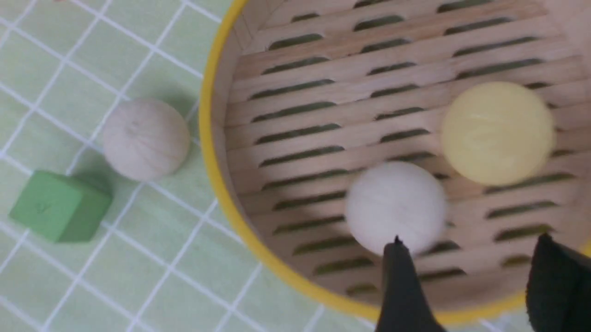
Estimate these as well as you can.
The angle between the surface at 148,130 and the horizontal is 25°.
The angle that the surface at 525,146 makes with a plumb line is 74°.
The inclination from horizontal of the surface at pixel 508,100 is 11°.
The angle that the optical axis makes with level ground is 80°.
